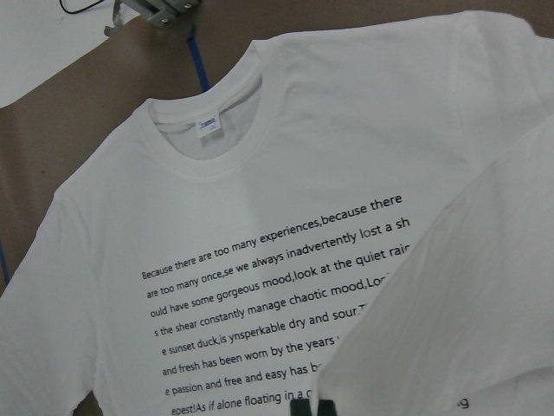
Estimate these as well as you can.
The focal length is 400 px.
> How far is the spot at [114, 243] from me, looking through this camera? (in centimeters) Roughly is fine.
50 centimeters
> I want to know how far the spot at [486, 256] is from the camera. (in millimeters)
302 millimeters
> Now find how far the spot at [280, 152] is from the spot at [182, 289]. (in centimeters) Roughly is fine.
19 centimeters
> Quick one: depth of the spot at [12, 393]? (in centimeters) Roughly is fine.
57 centimeters
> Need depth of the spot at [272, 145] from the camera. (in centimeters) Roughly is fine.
42 centimeters
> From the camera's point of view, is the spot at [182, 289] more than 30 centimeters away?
yes
